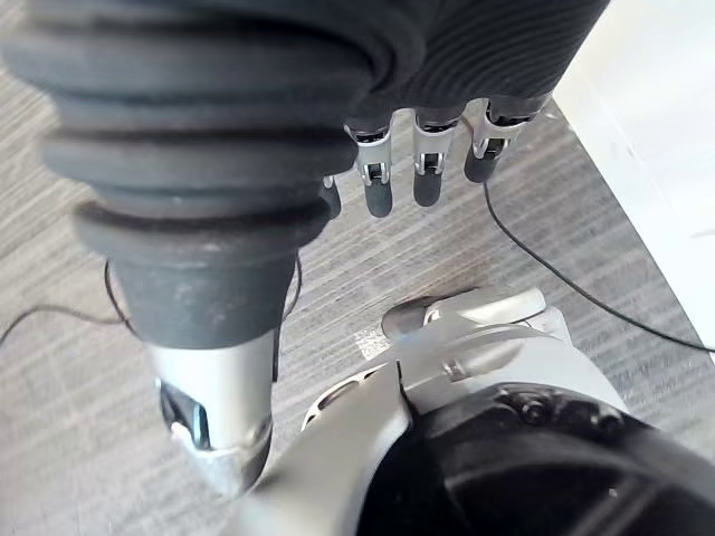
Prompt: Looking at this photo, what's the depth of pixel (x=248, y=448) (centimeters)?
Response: Somewhere near 7.8 cm.

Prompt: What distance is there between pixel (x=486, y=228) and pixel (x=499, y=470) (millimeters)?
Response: 580 mm

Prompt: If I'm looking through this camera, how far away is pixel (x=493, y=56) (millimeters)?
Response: About 71 mm.

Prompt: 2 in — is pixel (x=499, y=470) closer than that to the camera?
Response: no

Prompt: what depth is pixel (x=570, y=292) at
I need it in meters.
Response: Somewhere near 0.587 m.

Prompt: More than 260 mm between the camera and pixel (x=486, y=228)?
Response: yes

